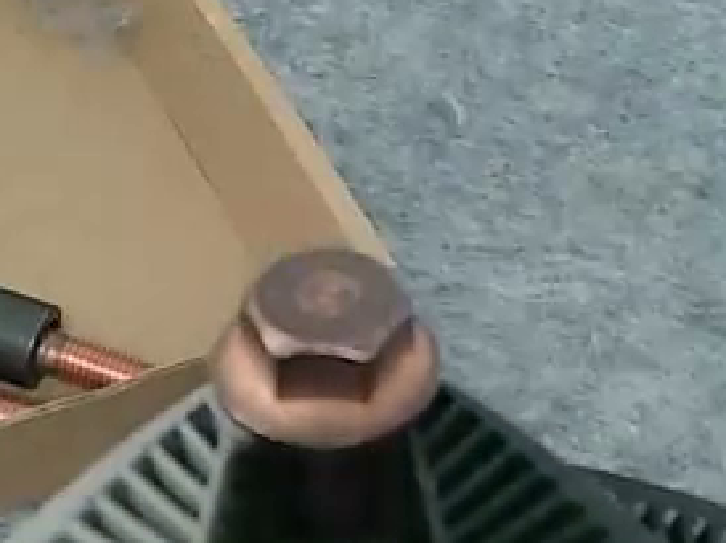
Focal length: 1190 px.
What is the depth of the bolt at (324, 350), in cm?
10.9
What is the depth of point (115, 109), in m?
0.296
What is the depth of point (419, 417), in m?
0.106
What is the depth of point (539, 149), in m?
0.322
